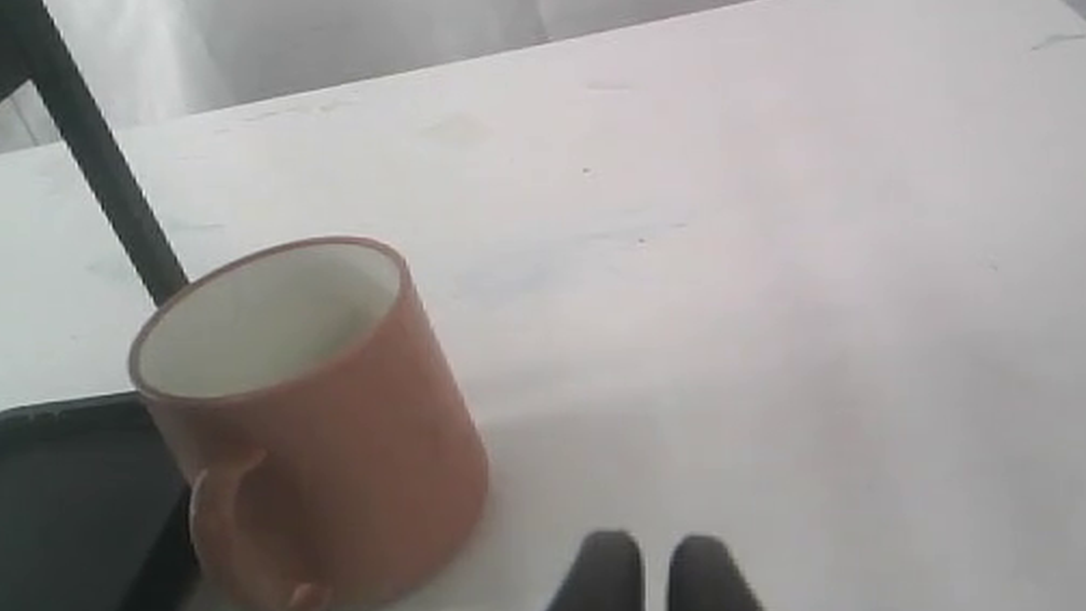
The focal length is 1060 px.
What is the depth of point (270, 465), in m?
0.30
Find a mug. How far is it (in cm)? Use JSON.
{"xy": [294, 381], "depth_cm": 29.3}
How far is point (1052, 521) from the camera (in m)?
0.32
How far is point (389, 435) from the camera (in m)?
0.32
